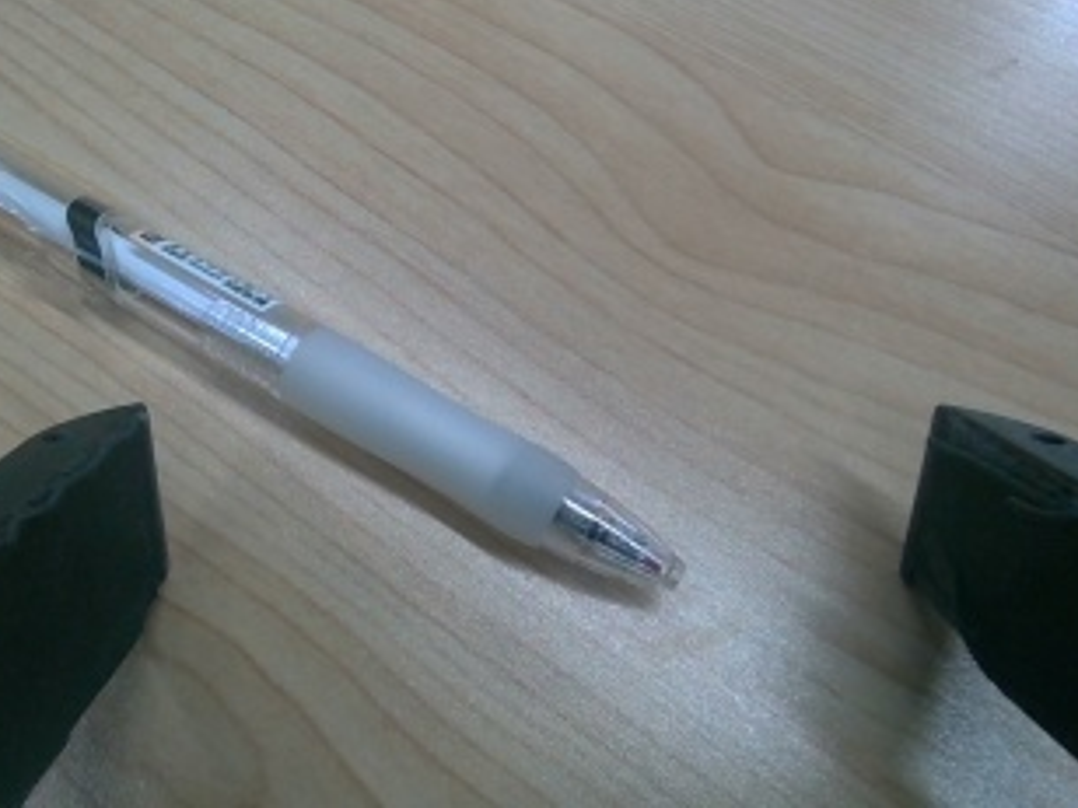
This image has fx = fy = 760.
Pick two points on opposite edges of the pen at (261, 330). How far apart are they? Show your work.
Real size: about 1.1 cm
Edge pixels: (238, 374), (278, 300)
Apparent size = sqrt((278 - 238)^2 + (374 - 300)^2) = 84 px
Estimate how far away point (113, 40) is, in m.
0.14
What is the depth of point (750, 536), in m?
0.10
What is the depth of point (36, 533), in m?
0.06
